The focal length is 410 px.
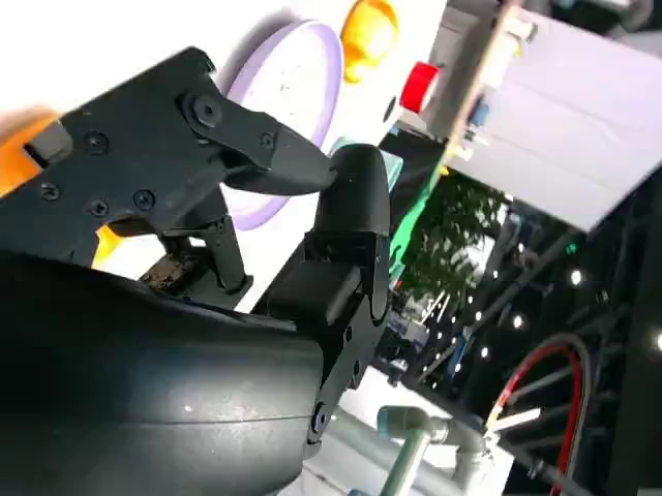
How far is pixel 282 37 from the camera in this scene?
0.983ft

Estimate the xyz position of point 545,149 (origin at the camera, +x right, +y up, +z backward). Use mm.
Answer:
(1276, 613, -2398)

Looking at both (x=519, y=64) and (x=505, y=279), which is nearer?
(x=519, y=64)

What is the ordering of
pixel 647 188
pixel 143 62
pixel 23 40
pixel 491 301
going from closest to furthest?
pixel 23 40
pixel 143 62
pixel 647 188
pixel 491 301

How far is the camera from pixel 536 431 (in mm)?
4326

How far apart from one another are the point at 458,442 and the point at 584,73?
1890mm

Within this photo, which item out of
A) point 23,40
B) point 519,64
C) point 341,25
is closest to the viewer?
point 23,40

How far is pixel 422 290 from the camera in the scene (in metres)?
4.622

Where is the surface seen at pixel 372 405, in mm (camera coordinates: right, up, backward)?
(200, -743, -1950)

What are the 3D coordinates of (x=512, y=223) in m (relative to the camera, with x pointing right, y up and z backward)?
(2.062, 0.323, -4.602)

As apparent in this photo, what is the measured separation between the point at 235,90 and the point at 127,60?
9.1 cm

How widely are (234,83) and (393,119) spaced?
0.635 m

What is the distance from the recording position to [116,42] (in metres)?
0.195

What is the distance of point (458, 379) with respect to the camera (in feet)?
16.779

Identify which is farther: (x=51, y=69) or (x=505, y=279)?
(x=505, y=279)

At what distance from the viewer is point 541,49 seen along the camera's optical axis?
2.042 m

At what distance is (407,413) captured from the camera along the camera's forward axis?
1526 mm

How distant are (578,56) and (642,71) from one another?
0.292 meters

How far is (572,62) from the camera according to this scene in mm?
2018

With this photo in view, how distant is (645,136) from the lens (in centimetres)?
209.4

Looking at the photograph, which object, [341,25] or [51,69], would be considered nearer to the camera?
[51,69]

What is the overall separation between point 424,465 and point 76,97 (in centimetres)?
183.6

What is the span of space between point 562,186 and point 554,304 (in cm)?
245.9
